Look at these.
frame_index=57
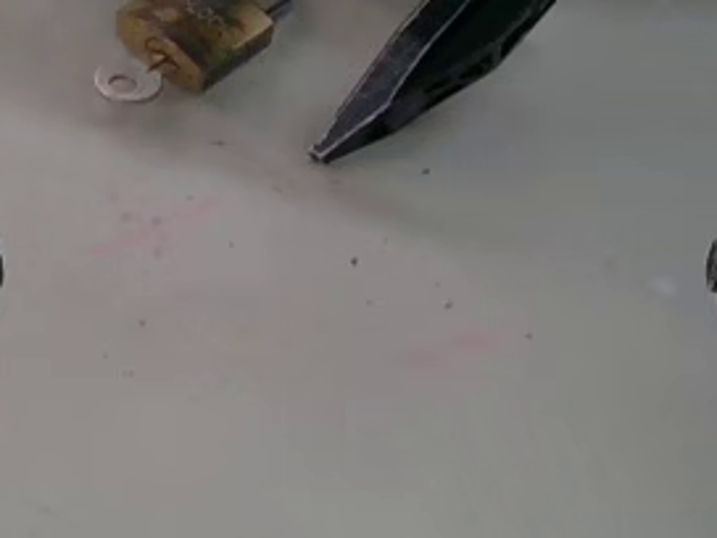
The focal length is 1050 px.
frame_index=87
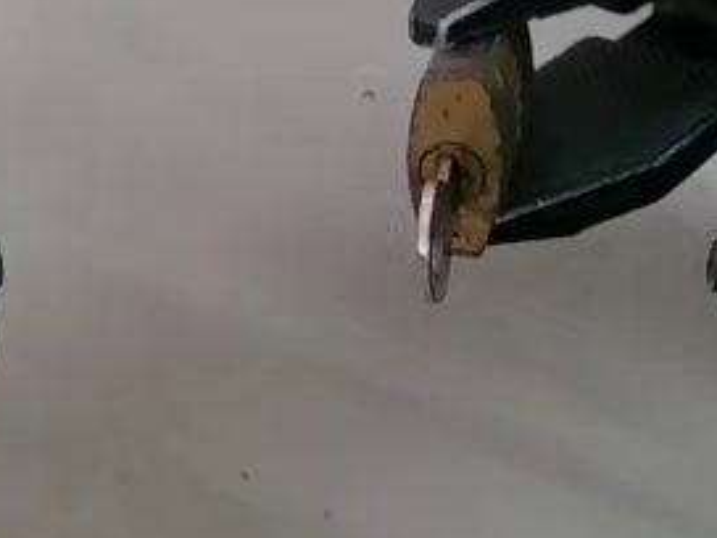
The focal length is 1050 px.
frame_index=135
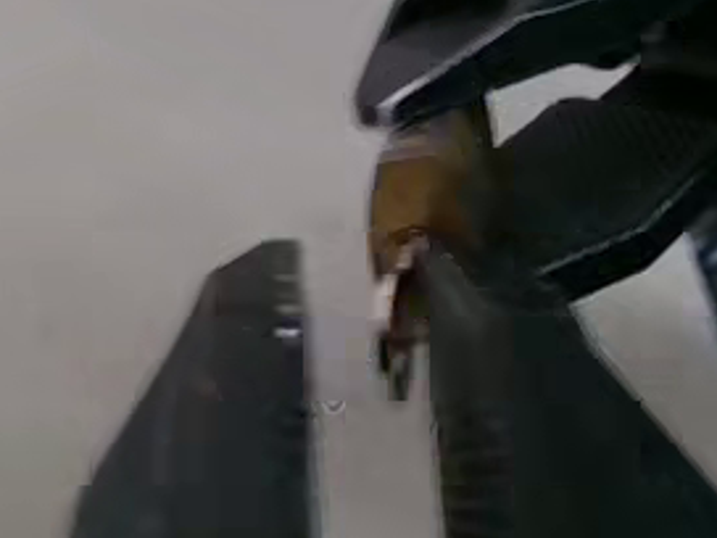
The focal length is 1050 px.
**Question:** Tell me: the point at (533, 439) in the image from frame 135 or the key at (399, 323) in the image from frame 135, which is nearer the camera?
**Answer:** The point at (533, 439) in the image from frame 135 is nearer.

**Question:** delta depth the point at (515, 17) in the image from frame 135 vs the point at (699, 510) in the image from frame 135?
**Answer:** 0.036 m.

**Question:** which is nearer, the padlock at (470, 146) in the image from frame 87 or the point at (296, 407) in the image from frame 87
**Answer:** The padlock at (470, 146) in the image from frame 87, it seems.

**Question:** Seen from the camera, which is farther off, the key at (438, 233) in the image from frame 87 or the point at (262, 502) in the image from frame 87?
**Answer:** It would be the point at (262, 502) in the image from frame 87.

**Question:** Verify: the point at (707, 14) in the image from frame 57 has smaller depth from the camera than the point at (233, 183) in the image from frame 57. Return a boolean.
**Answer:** False

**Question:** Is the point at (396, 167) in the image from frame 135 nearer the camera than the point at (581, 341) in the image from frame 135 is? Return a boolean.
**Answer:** False

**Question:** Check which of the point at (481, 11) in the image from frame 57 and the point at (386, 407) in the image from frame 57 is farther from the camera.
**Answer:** Looks like the point at (481, 11) in the image from frame 57.

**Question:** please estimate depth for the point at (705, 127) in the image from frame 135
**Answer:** Around 0.157 m.

